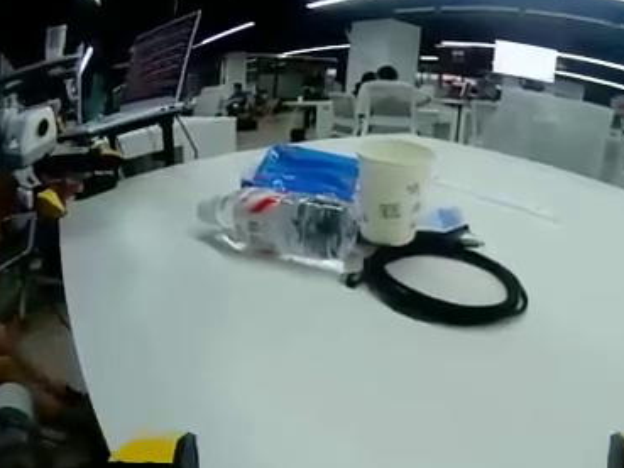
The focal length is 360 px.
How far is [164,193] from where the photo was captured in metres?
0.596

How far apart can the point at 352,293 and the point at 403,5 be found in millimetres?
5030

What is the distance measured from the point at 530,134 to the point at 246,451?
128.9 centimetres

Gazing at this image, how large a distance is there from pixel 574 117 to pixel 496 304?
1095 millimetres

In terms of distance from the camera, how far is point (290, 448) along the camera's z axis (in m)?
0.153

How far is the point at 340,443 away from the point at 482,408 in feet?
0.273

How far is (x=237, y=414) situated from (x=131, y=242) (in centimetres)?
30.3

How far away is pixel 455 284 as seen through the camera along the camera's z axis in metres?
0.290

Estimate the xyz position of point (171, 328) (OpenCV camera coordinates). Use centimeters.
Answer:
(-10.6, 6.5, 24.6)

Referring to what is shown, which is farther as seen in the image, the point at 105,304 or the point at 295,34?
the point at 295,34

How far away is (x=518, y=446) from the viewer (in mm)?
138

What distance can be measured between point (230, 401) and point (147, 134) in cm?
177.0

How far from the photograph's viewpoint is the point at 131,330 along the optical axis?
244 millimetres

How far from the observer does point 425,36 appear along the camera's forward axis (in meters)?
4.363

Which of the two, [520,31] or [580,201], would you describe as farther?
[520,31]

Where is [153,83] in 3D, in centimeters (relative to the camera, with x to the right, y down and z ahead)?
(-44.1, -40.5, 84.0)

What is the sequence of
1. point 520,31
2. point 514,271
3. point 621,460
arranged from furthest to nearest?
point 520,31
point 514,271
point 621,460

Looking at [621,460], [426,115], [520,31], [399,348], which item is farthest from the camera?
[520,31]

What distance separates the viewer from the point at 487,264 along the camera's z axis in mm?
310

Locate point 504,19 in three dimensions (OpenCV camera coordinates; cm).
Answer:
(225.2, -291.8, 358.8)

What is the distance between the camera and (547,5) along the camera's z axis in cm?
300.5

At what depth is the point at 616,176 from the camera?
0.993m

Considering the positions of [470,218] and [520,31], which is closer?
[470,218]
